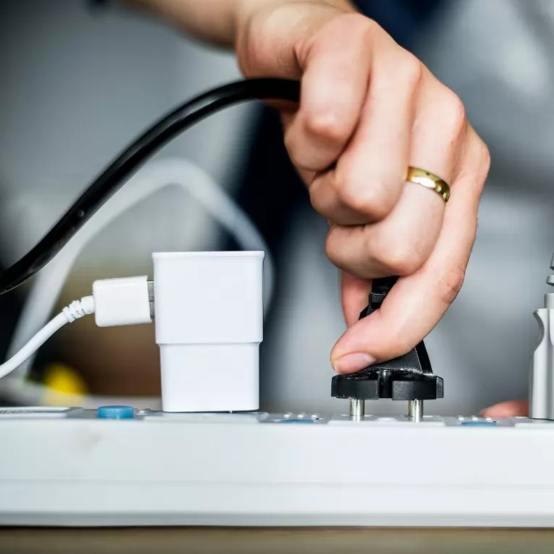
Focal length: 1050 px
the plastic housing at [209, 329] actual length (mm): 51
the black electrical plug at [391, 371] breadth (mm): 32
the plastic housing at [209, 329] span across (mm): 35
